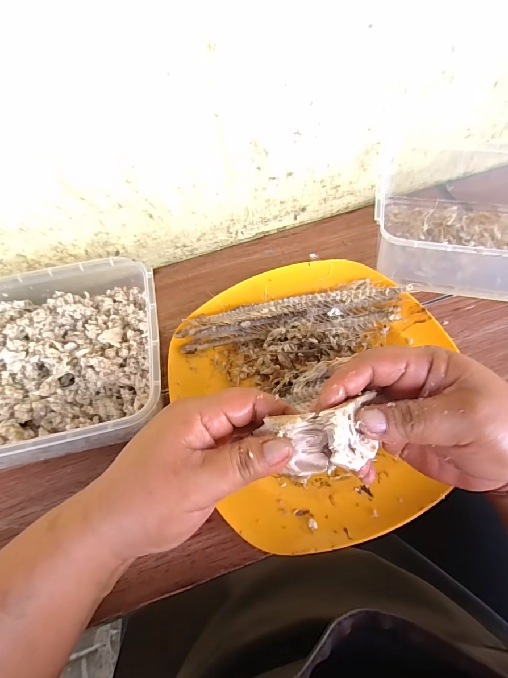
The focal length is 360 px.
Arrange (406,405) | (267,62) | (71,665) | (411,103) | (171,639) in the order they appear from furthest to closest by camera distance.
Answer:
(71,665) > (171,639) > (411,103) > (267,62) > (406,405)

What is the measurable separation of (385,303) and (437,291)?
7.3cm

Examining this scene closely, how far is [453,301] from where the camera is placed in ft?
1.201

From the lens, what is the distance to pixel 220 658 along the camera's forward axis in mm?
318

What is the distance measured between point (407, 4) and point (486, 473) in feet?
1.150

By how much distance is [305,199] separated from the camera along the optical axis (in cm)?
41.1

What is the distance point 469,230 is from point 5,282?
0.468 meters

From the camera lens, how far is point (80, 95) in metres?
0.263

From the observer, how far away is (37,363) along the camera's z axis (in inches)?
11.32

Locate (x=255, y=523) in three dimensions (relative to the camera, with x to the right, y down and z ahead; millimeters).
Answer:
(1, 134, 262)

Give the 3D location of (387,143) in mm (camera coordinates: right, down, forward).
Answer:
(143, -209, 385)

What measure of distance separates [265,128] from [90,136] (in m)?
0.150

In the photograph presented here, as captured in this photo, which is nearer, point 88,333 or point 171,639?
point 88,333

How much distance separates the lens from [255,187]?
0.377 meters

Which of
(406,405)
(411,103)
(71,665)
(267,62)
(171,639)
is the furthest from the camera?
(71,665)

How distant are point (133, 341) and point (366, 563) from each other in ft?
1.158

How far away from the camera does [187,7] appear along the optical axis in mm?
244

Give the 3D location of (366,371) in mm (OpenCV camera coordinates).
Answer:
(68, 20, 217)

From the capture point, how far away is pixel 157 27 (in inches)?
9.75

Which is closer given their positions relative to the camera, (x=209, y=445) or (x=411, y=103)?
(x=209, y=445)

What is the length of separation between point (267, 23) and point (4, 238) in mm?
285

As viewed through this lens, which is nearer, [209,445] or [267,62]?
[209,445]

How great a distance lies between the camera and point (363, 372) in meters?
0.217
